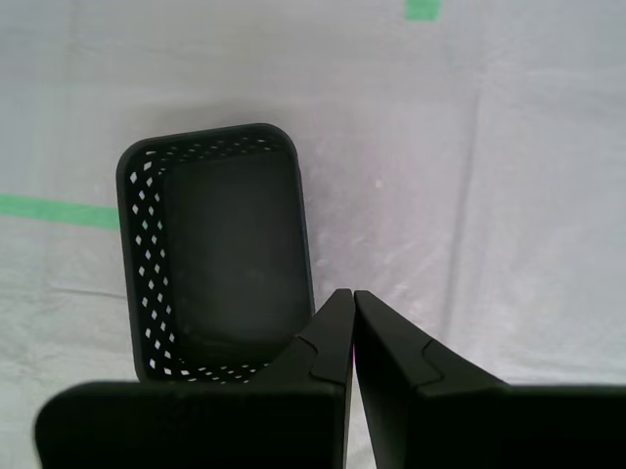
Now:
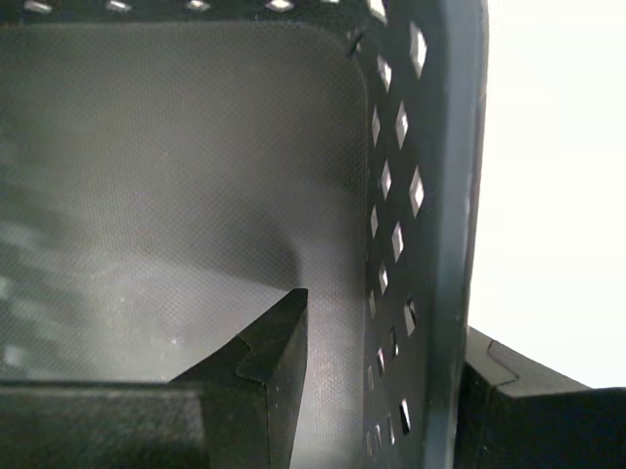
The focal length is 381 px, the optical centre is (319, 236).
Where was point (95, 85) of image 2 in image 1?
[217, 178]
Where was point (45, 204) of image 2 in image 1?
[200, 217]
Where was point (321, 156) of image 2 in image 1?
[288, 191]
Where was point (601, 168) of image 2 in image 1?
[386, 184]
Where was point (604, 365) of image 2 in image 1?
[411, 261]
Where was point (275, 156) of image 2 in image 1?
[273, 193]
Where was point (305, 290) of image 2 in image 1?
on the gripper
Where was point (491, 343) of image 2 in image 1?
on the gripper
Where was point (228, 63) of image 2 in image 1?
[256, 166]
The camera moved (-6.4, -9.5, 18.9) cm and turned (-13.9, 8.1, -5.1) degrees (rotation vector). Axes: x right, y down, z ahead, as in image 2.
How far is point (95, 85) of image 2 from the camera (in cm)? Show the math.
In image 1: (217, 178)
Lens distortion: small
Corrected for the turn = (217, 178) rotated by (13.9, -8.1, 5.1) degrees = (157, 59)
Parallax in x = 157 - 95 = 62 px
Pixels from centre = 157 - 319 = -162 px
Depth = (focal length * move right - pixels from centre * move ahead) / parallax = (381 * (-6.4) - (-162) * 18.9) / 62 = (-2438.4 - (-3061.8)) / 62 = 623.4 / 62 = 10.1 cm
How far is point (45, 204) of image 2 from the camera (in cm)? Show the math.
In image 1: (200, 217)
Lens distortion: small
Corrected for the turn = (200, 217) rotated by (13.9, -8.1, 5.1) degrees = (137, 103)
Parallax in y = 103 - 204 = -101 px
Pixels from centre = 103 - 236 = -133 px
Depth = (focal length * move down - pixels from centre * move ahead) / parallax = (381 * (-9.5) - (-133) * 18.9) / (-101) = (-3619.5 - (-2513.7)) / (-101) = -1105.8 / (-101) = 10.9 cm
